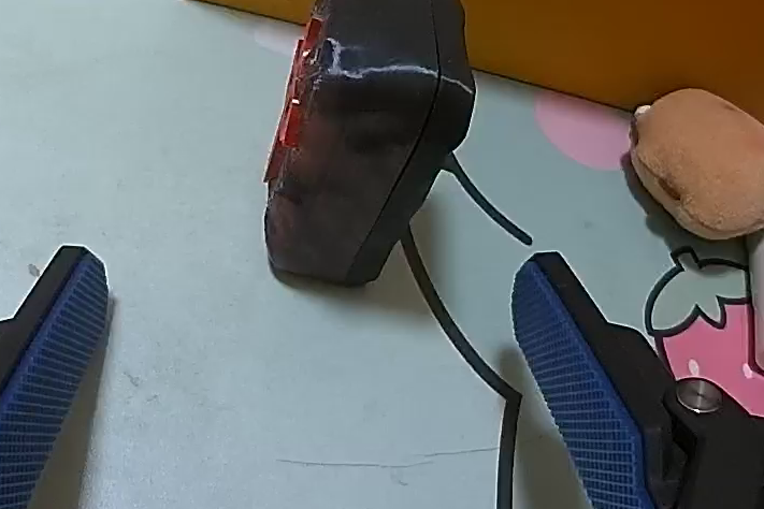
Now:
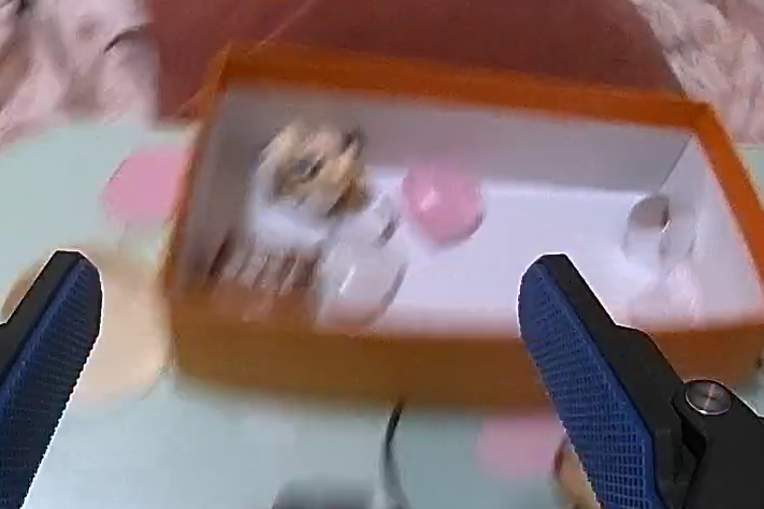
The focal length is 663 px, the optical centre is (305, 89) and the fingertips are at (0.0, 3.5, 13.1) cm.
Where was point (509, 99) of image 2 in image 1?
out of view
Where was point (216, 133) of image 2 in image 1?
out of view
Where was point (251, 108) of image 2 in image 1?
out of view
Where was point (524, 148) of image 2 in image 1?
out of view
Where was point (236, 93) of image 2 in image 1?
out of view
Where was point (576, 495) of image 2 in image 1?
[659, 180]
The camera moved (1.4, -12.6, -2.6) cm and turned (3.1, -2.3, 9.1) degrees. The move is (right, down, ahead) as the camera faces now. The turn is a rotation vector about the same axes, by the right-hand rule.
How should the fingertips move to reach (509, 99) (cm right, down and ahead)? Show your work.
Same point in image 1: out of view, so can't triangulate
Depth by eye ≈ 28.9 cm
Right of the camera ≈ 9.2 cm
Down from the camera ≈ 0.4 cm
Offset = (right, down, depth) - fingertips = (9.2, 0.4, 28.9) - (0.0, 3.5, 13.1) = (9.2, -3.1, 15.8) cm
Is that point where the fingertips would close? no
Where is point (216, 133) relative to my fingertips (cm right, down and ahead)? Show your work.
Same point in image 1: out of view, so can't triangulate
Depth by eye ≈ 28.6 cm
Right of the camera = (x - centre x) × depth / focal length = (216 - 305) × 28.6 / 663 = -3.8 cm
Down from the camera = (y - centre y) × depth / focal length = (133 - 89) × 28.6 / 663 = 1.9 cm
Offset = (right, down, depth) - fingertips = (-3.8, 1.9, 28.6) - (0.0, 3.5, 13.1) = (-3.8, -1.6, 15.5) cm
Is that point where the fingertips would close? no
